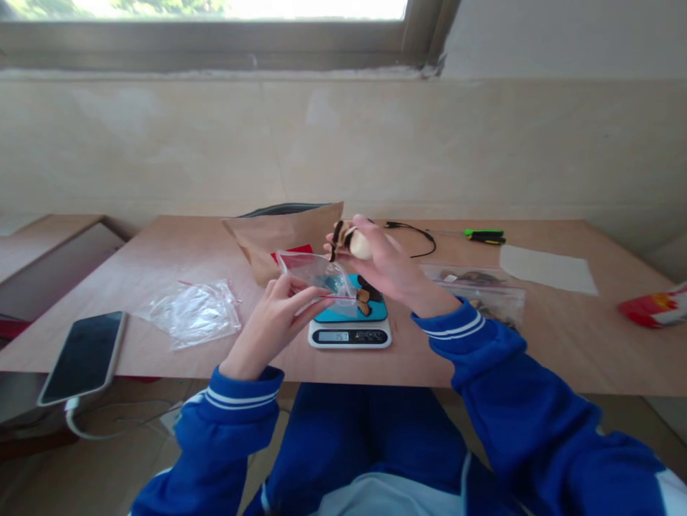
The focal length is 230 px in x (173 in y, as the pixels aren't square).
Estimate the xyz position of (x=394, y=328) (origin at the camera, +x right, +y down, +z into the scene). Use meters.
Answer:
(0.088, 0.162, 0.397)

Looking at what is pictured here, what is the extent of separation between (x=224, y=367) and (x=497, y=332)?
27.1cm

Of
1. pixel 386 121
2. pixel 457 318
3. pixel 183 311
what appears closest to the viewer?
pixel 457 318

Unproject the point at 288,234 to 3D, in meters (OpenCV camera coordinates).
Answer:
(-0.081, -0.046, 0.333)

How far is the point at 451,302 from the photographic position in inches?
8.97

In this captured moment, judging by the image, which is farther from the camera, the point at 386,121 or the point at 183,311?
the point at 386,121

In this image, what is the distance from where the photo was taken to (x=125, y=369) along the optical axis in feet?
1.08

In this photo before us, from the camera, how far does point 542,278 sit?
0.49 m

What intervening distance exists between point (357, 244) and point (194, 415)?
0.27 meters

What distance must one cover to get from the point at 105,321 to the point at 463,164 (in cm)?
81.4

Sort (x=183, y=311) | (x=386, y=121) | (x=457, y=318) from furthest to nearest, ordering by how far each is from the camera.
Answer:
1. (x=386, y=121)
2. (x=183, y=311)
3. (x=457, y=318)

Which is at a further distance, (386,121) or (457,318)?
(386,121)

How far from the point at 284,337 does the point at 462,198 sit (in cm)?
57.7

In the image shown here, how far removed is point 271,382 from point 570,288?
58.8 centimetres

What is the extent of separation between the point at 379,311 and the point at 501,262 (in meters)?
0.34

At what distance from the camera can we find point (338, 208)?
0.34m

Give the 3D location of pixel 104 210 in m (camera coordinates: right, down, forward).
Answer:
(-0.709, -0.187, 0.652)

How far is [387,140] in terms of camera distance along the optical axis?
1.616ft

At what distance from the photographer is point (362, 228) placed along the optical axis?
0.706ft

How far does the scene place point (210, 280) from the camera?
0.47 meters

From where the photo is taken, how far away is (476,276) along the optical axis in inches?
17.01

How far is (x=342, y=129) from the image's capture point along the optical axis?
0.47m
